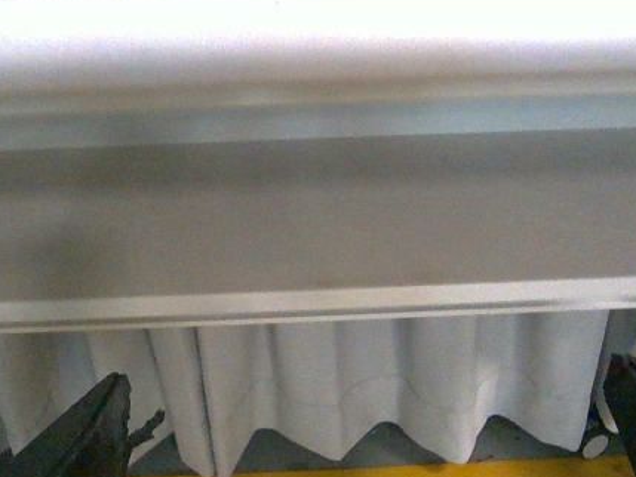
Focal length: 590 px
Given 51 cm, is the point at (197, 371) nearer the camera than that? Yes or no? no
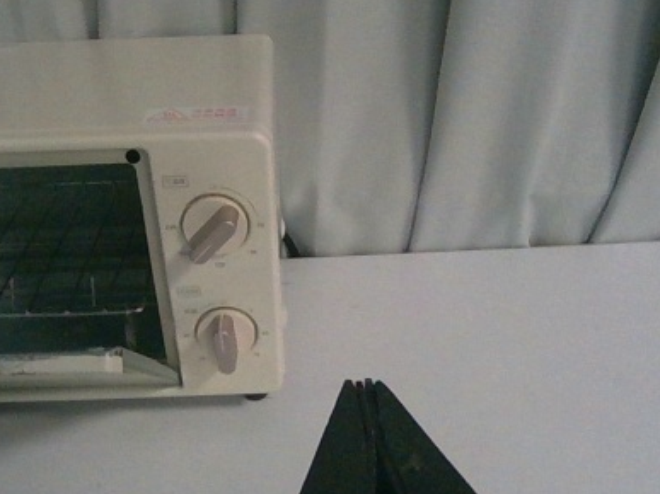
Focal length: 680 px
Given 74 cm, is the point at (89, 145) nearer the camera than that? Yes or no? yes
